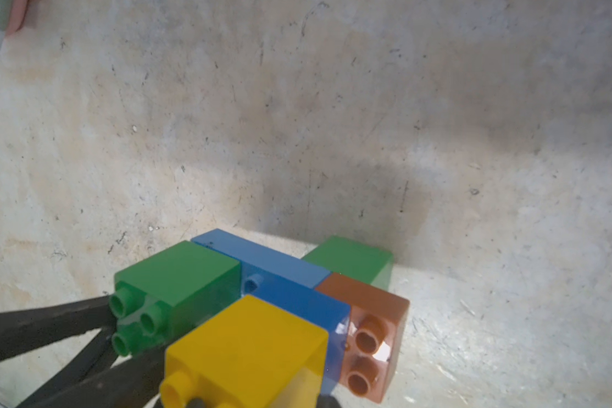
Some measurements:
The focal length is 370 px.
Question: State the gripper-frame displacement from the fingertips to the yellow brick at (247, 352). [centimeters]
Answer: Left: 0.6 cm, up: 1.2 cm and forward: 0.5 cm.

